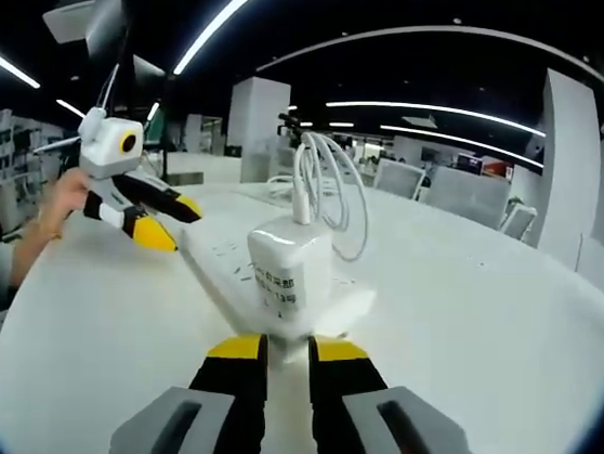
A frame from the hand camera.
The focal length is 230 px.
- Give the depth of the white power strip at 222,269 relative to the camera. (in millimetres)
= 181
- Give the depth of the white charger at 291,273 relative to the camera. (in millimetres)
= 107
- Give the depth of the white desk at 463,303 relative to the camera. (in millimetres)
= 206
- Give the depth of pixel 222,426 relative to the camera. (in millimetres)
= 44
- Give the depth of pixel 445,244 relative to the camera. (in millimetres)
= 413
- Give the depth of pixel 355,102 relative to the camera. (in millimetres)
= 4320
